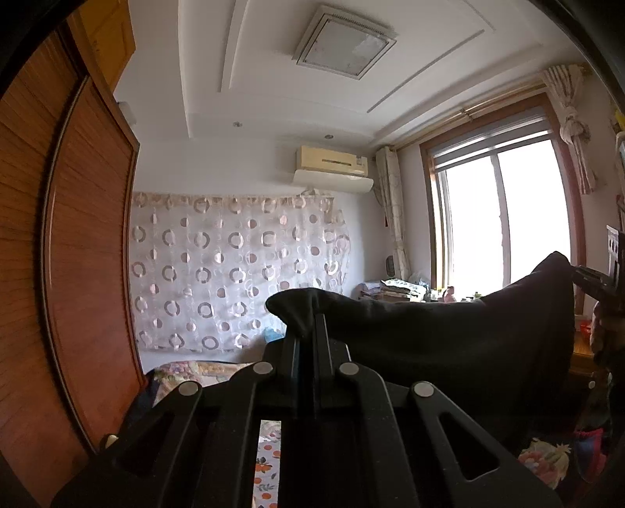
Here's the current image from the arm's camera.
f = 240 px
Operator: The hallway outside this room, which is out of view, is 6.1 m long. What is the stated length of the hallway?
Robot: 6.1 m
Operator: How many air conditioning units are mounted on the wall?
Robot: One unit
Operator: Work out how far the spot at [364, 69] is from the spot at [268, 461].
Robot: about 6.1 ft
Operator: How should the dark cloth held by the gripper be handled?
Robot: Grip it firmly and move it slowly.
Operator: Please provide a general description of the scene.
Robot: The photo shows a bedroom with a wooden wardrobe on the left, a bright window on the right and a patterned curtain hung across the far wall. An air conditioner is mounted above the curtain, and a square light is fixed to the ceiling. In the foreground, a black gripper is in front of a dark piece of fabric.
